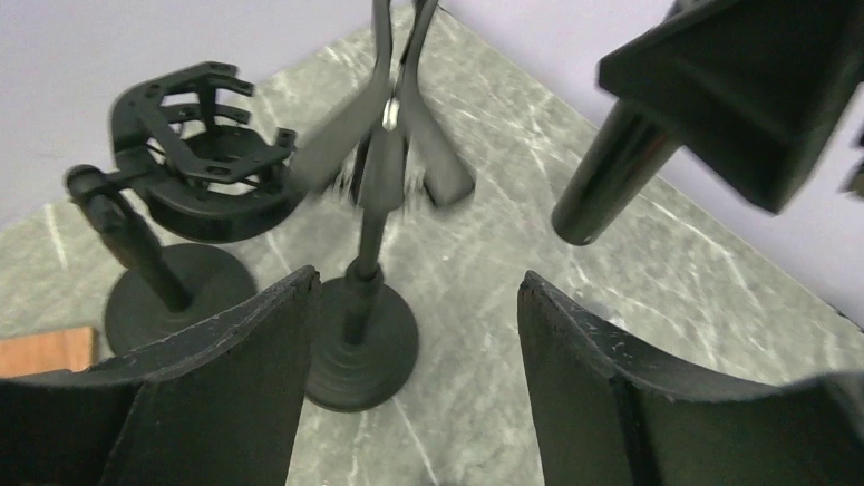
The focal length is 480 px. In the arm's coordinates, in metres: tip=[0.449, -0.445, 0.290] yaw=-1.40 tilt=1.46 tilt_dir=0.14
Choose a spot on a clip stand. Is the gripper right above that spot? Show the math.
Clip stand: pixel (386, 152)
Spot straight below the gripper: (357, 426)
Offset right in the image ≈ -0.016 m (as if seen from straight overhead; perspective puts the point's pixel right of the landing spot)
Offset up in the image ≈ 0.021 m
Image right, in the arm's axes = (cos(yaw), sin(yaw)) = (cos(-1.40), sin(-1.40)) = (0.170, -0.985)
Image up, in the arm's axes = (-sin(yaw), cos(yaw)) = (0.985, 0.170)
Move = offset right × image right + offset up × image up = -0.016 × (0.170, -0.985) + 0.021 × (0.985, 0.170) = (0.018, 0.019) m
Target = tip + move = (0.449, -0.445) + (0.018, 0.019) = (0.467, -0.426) m
Length of the move = √(0.018² + 0.019²) = 0.026 m
Lined up (within 0.02 m)? 0.026 ≥ 0.02, so no
